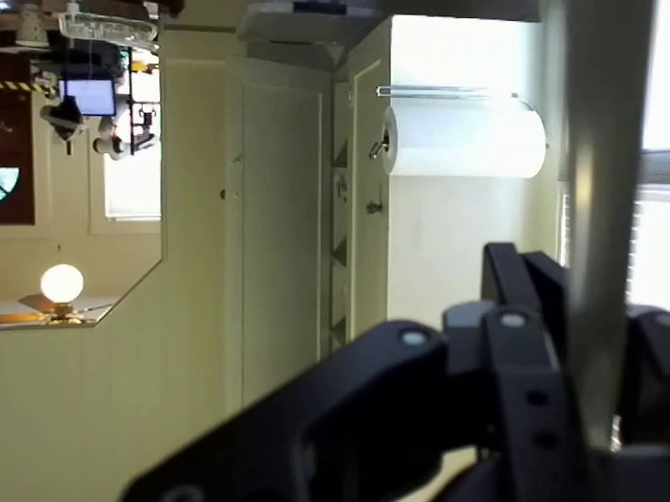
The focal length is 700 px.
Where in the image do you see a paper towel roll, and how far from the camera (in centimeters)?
[465,141], 126.1 centimeters

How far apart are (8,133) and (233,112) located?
268.5 cm

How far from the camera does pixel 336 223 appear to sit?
2.156 m

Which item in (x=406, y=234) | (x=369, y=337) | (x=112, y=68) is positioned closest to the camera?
(x=369, y=337)

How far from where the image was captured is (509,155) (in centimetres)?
129.0

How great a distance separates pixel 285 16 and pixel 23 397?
1321 millimetres

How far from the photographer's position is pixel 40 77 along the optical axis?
4.163 metres

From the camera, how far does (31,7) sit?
2.011m

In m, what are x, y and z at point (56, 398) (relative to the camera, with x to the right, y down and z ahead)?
(-0.803, 0.424, 2.142)

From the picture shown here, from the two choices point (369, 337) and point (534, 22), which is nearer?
point (369, 337)

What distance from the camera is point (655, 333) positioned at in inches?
4.74

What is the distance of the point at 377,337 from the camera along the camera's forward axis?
121 millimetres

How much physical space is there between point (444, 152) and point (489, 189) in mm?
144

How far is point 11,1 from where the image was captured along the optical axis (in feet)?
6.424

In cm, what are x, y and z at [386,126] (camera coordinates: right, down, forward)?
(9.6, -22.9, 128.3)

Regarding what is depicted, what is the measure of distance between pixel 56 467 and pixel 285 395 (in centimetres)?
229.4

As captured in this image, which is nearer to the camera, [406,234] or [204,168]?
[406,234]

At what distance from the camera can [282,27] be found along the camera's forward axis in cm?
184.5
